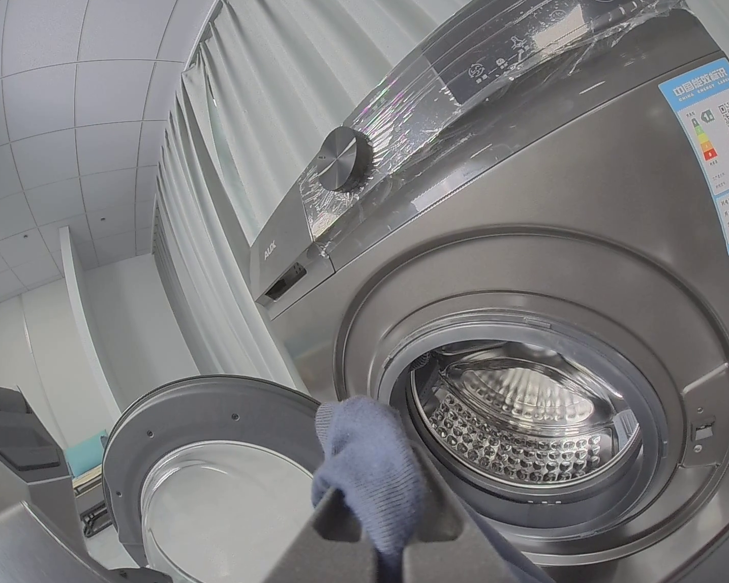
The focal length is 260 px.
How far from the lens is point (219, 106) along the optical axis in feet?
4.367

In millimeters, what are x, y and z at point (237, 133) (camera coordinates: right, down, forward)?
(-713, -871, 1268)

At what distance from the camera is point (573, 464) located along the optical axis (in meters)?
0.342

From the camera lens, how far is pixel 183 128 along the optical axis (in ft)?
5.078

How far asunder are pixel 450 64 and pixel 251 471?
0.475 metres

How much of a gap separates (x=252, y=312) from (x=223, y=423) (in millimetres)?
1178

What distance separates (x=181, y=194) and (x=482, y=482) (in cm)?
236.2

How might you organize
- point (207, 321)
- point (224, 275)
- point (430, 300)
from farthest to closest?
point (207, 321), point (224, 275), point (430, 300)

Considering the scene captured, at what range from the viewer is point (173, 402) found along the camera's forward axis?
0.950ft

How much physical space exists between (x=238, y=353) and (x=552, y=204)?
198.7 cm

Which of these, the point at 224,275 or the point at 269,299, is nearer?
the point at 269,299

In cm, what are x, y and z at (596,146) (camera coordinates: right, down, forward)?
(13.6, -8.8, 11.1)

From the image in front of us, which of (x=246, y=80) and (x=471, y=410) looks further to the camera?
(x=246, y=80)

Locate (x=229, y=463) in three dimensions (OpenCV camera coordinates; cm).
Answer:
(-18.3, 22.5, 29.0)

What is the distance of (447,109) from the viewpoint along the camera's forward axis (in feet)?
0.514

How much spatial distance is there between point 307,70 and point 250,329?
4.399ft

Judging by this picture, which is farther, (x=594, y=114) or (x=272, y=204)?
(x=272, y=204)

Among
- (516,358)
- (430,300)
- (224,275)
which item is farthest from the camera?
(224,275)

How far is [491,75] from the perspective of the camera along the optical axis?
0.426 ft

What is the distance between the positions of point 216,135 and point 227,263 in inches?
31.12

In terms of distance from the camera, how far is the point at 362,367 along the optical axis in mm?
332

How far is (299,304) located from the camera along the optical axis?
358mm

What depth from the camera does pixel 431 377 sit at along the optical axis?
0.547 meters
